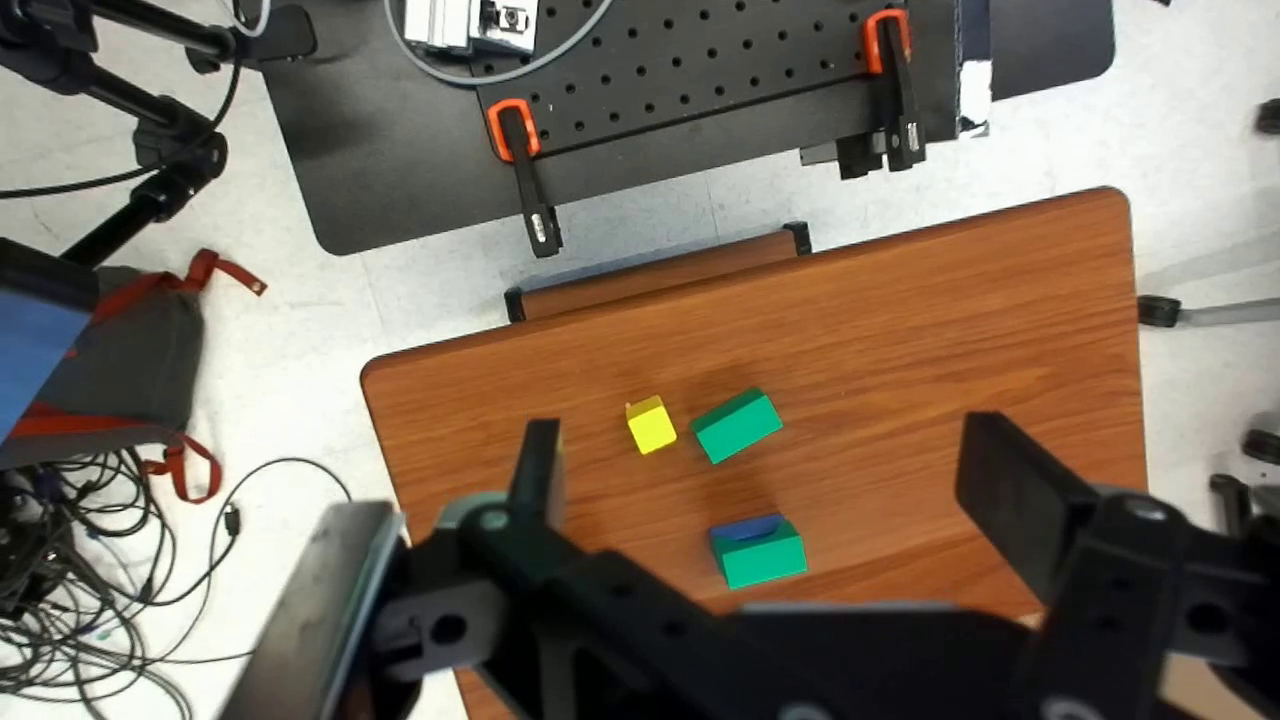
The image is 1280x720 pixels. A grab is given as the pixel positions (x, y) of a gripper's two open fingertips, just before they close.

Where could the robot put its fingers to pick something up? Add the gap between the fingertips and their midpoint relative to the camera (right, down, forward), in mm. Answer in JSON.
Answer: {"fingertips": [[747, 506], [765, 586]], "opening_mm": 68, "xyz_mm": [88, 140, 554]}

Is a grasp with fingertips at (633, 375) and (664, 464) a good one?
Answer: Yes

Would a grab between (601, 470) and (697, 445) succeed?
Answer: No

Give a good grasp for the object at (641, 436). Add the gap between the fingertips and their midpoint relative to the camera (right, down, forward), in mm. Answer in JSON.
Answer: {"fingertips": [[620, 433], [679, 407]], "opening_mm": 50, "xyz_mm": [8, 44, 560]}

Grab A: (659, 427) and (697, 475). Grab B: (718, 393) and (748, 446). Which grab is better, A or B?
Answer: B

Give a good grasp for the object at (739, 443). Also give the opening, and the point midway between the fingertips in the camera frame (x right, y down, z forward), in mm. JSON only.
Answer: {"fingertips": [[683, 440], [781, 396]], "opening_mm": 82, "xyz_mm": [71, 44, 564]}

